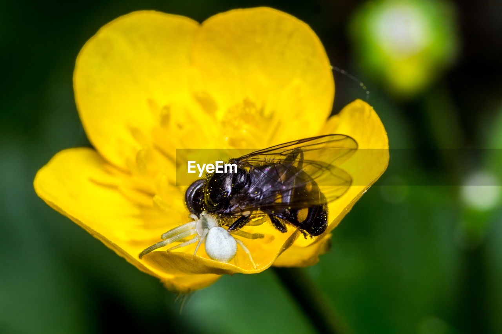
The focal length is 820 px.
To pick up the yellow flower at (197,110), how wide is it across (inches)?
=> 0.8 inches
Find the distance between the yellow flower at (197,110) and the white crab spider at (207,237). Give it in inches.
=> 0.6 inches
